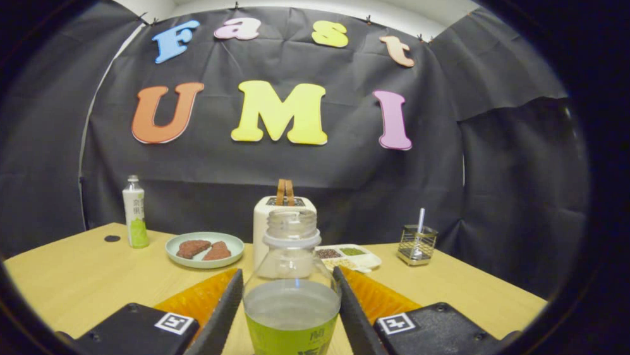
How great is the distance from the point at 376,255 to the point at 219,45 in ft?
3.59

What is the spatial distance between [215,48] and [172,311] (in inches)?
38.87

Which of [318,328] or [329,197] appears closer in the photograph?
[318,328]

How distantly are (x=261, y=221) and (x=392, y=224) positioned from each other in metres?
0.56

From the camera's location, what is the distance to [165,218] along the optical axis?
536 mm

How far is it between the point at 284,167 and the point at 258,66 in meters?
0.48

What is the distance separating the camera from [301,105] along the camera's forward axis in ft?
2.23

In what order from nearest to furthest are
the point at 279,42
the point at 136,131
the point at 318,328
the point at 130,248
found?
the point at 318,328 < the point at 130,248 < the point at 136,131 < the point at 279,42

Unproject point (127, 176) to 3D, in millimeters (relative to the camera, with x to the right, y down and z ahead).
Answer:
(-677, -22, 504)

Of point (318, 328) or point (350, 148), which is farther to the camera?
point (350, 148)

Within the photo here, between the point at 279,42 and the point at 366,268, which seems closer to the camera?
the point at 366,268

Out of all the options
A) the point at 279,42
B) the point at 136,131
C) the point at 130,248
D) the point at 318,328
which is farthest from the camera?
the point at 279,42

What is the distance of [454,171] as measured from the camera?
0.80 m

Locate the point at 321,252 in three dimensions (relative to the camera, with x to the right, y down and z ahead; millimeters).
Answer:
(22, 218, 486)

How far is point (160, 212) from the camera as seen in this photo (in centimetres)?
53.3

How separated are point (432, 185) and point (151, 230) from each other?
112.3 cm

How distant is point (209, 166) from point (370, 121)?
599 millimetres

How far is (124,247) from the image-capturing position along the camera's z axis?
0.31 metres

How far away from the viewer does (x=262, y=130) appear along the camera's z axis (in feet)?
2.12

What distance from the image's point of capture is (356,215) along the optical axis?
2.265ft

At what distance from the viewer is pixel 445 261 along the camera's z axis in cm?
44.0

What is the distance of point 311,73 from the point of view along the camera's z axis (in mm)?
707

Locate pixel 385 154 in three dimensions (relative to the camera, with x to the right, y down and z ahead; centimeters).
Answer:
(26.4, -10.0, 72.9)
